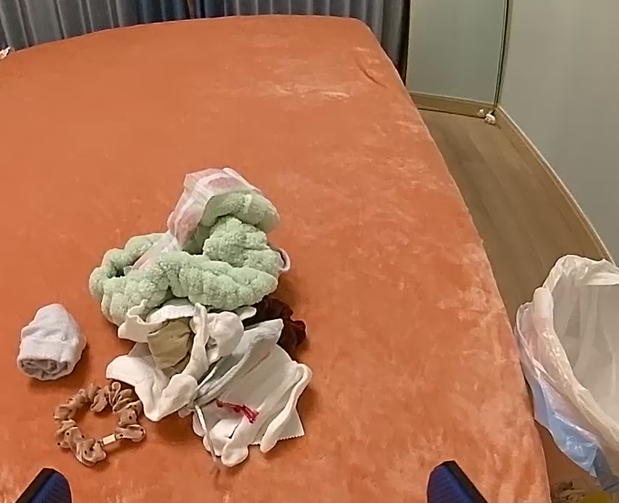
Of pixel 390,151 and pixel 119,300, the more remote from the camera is pixel 390,151.
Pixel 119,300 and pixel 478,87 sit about 2206 mm from each other.
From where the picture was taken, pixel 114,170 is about 618 mm away.
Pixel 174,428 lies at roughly 318 mm from the camera.
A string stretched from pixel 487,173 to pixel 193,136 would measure 1306 mm.
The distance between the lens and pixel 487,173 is 1647 mm.
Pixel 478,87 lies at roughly 2068 mm from the camera.
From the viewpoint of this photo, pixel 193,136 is 693 mm away.
